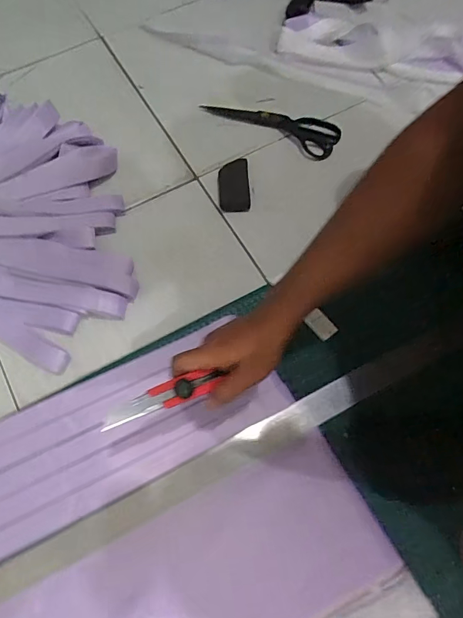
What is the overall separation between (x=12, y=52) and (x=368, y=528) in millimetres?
1243

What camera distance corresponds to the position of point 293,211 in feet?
2.24

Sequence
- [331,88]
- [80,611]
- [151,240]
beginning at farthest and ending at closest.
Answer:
[331,88] > [151,240] > [80,611]

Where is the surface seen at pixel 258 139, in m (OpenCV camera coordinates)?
(0.042, -0.286, 0.710)

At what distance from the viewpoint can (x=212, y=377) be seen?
1.376 ft

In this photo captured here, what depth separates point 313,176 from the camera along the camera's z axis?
70.6 centimetres

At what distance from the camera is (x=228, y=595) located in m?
0.43

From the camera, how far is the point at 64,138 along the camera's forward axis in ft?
2.07

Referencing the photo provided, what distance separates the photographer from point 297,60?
0.79 meters

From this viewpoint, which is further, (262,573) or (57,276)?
(57,276)

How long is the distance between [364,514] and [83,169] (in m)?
0.63

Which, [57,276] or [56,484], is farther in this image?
[57,276]

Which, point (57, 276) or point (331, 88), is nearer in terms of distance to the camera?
point (57, 276)

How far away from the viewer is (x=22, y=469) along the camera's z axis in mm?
463

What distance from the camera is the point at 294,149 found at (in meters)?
0.71

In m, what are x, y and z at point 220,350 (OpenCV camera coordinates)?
(-0.013, 0.045, 0.415)

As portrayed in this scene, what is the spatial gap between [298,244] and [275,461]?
35.3cm

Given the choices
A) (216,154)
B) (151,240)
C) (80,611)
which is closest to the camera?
(80,611)

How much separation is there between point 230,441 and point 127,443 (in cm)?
13.2

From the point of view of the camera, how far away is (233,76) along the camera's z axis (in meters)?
0.77

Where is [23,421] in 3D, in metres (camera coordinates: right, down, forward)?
(-0.272, 0.148, 0.487)

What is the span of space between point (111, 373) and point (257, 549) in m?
0.28

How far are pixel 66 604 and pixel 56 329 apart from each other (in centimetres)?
33.5
